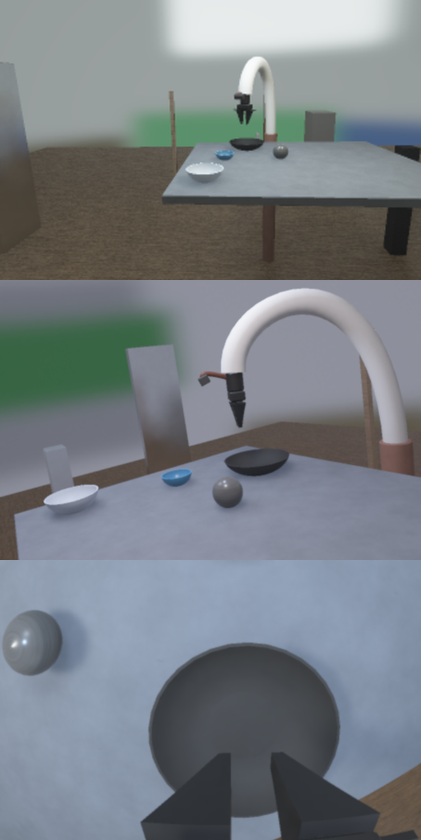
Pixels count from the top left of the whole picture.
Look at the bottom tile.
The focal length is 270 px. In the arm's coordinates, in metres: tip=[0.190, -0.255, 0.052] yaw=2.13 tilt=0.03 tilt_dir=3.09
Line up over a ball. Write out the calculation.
Ball: pixel (32, 642)
Going straight down, the gripper lands at: (240, 694)
Error right in the picture ~ -0.196 m
Error up in the picture ~ 0.075 m
Picture right, in the arm's axes = (cos(yaw), sin(yaw)) = (cos(2.13), sin(2.13)) = (-0.531, 0.848)
Picture up, in the arm's axes = (-sin(yaw), cos(yaw)) = (-0.848, -0.531)
Move = error right * picture right + error up * picture up = -0.196 * (-0.531, 0.848) + 0.075 * (-0.848, -0.531) = (0.040, -0.206) m
Target = tip + move = (0.190, -0.255) + (0.040, -0.206) = (0.230, -0.461) m
Distance to move = sqrt(0.040**2 + (-0.206)**2) = 0.210 m
Lined up already (within 0.02 m)? 0.210 >= 0.02, so no
